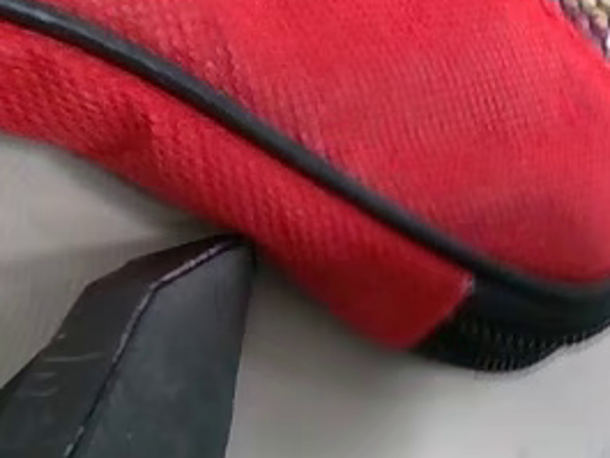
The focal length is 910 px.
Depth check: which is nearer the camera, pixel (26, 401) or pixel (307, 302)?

pixel (26, 401)

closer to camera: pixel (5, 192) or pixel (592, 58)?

pixel (5, 192)

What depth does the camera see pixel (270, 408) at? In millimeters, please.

106 mm

